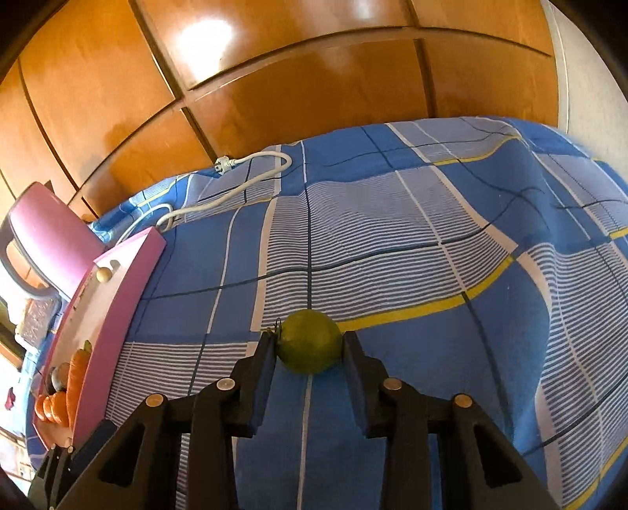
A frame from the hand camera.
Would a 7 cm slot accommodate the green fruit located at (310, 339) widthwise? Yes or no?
Yes
